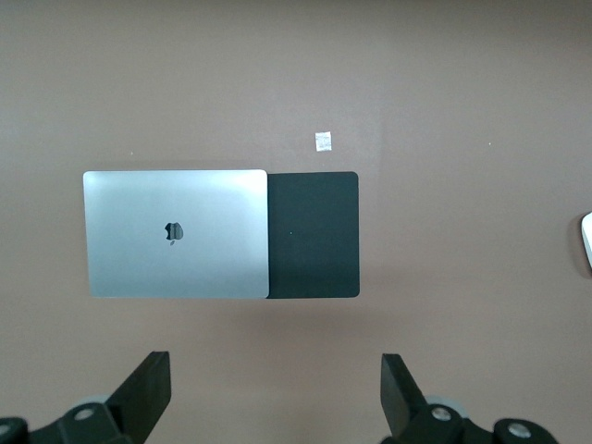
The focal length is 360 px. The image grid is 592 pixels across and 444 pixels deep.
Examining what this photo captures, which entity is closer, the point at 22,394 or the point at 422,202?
the point at 422,202

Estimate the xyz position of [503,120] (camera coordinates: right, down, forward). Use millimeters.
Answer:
(325, -167, 564)

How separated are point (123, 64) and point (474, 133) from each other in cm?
57.5

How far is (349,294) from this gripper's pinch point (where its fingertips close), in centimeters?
44.4

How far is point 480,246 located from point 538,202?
116 millimetres

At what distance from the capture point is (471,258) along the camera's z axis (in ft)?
1.92

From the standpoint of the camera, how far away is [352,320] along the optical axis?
600 mm

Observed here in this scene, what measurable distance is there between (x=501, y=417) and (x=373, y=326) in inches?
10.76

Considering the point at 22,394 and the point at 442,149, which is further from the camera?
the point at 22,394

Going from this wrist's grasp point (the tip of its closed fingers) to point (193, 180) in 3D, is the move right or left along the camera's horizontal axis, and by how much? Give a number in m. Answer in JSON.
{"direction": "left", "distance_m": 0.158}

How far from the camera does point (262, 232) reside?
580 mm

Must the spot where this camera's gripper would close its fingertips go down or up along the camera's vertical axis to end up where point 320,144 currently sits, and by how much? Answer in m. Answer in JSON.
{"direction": "up", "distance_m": 0.193}

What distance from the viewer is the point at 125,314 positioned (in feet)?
2.00

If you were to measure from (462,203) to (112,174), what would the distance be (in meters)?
0.57

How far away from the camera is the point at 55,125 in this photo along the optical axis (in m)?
0.59

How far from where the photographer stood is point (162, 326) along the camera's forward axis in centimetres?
61.1

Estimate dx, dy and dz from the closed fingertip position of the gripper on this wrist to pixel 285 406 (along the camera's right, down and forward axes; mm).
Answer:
(-13, 250, 452)

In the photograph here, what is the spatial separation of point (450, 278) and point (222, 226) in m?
0.38

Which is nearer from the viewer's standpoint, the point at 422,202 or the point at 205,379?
the point at 422,202

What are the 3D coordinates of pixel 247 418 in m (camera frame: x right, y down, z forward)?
(-0.090, 0.336, 0.621)

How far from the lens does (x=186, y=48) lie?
0.57 m

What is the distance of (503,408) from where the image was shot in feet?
1.99

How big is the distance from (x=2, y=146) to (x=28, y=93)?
9.9 centimetres

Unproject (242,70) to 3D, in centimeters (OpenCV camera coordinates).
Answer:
(-9.0, -24.8, 57.0)

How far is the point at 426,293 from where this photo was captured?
592 mm
